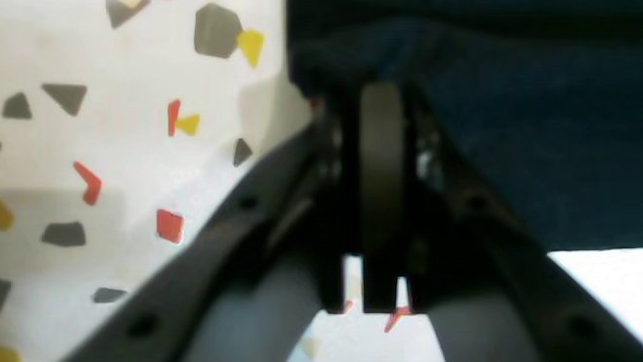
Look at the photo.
Tell me the distance from the viewpoint to the spot at pixel (195, 134). Report lengths in mm. Answer in a sentence. The distance between the lens and the spot at pixel (195, 134) is 151 mm.
Which sits in front relative to the camera, the spot at pixel (490, 352) or the spot at pixel (108, 21)? Answer in a sentence. Of the spot at pixel (490, 352) and the spot at pixel (108, 21), nearest the camera position is the spot at pixel (490, 352).
What's the z-distance of the spot at pixel (395, 74) from the camera in mm? Answer in a sentence. Along the camera's viewing axis, the spot at pixel (395, 74) is 145 mm out.
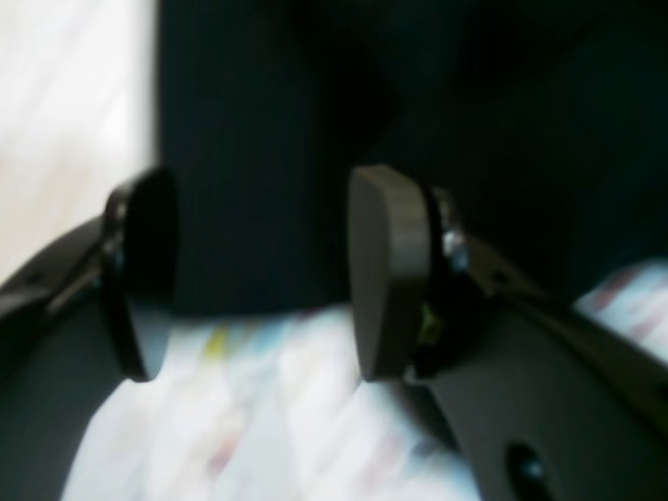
Tell me the distance from the viewpoint to the spot at pixel (375, 145). Report lengths in mm. Answer in a sentence. The distance between the lens and the spot at pixel (375, 145) is 201 mm.
What's the z-distance of the spot at pixel (354, 437) from the camera in mm? Answer in a sentence. Along the camera's viewing axis, the spot at pixel (354, 437) is 215 mm out.
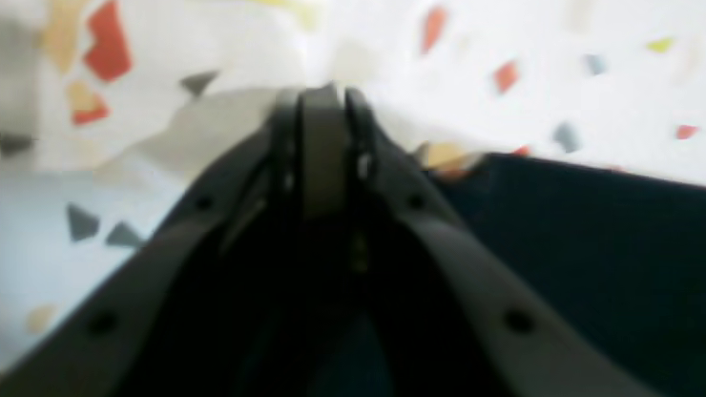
Tell me the distance from the viewpoint to the spot at pixel (193, 223). Report lengths in mm. Answer in a sentence. The distance between the lens and the spot at pixel (193, 223) is 83 mm.
What's the z-distance of the spot at pixel (551, 161) from the camera in mm? Answer in a sentence. Along the camera's viewing axis, the spot at pixel (551, 161) is 143 mm out.
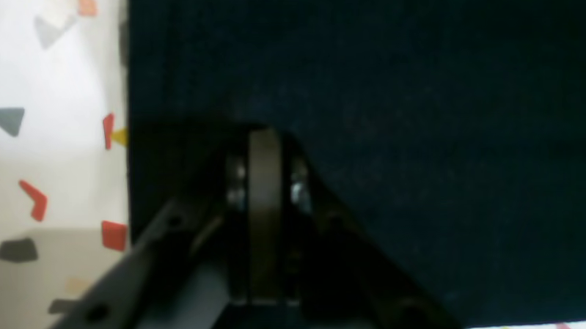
Tell me the distance from the viewpoint to the spot at pixel (0, 100). Report lengths in mm. Answer in a sentence. The distance between the lens and the spot at pixel (0, 100) is 95 mm.
What's the z-distance of the spot at pixel (80, 274) from the camera in mm? Answer in a sentence. Along the camera's viewing axis, the spot at pixel (80, 274) is 104 mm out.
